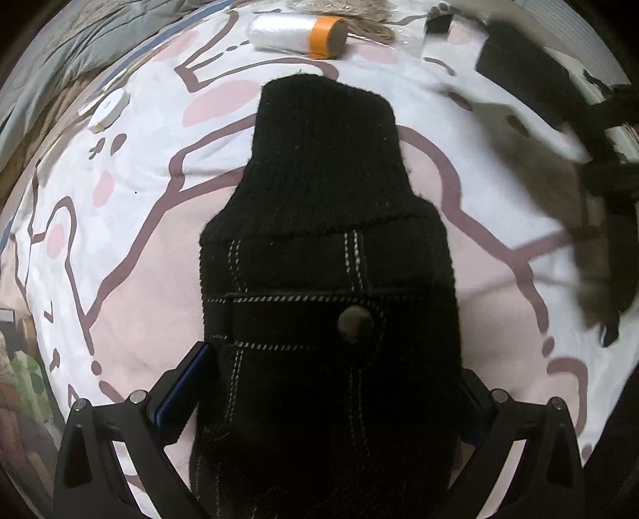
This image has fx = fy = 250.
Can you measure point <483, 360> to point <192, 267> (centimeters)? 16 cm
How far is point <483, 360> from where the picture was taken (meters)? 0.10 m
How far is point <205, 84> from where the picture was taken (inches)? 6 in
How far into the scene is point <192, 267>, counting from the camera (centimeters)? 12 cm
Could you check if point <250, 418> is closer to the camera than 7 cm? no
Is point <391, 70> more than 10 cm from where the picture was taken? yes
